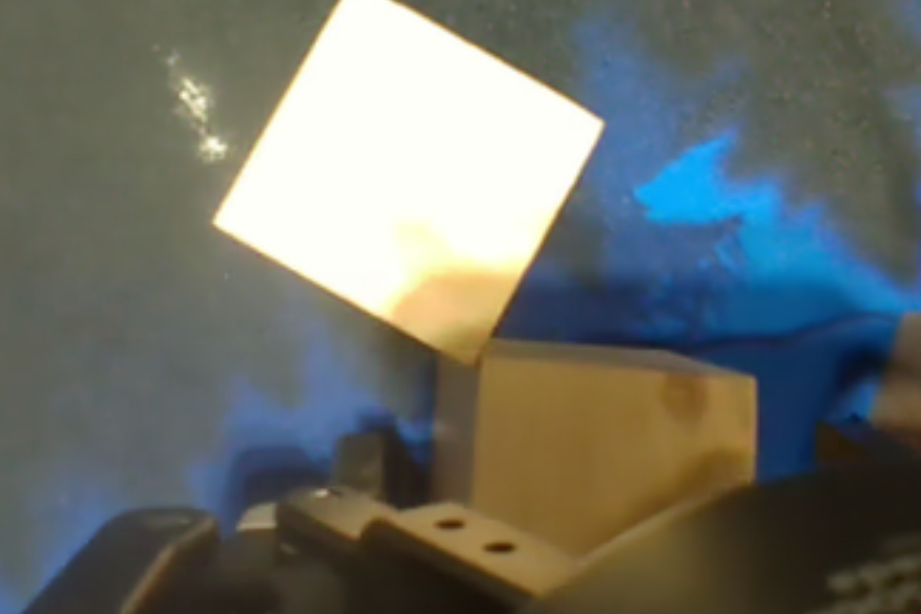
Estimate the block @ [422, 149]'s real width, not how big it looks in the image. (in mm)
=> 50
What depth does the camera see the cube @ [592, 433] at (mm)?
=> 218
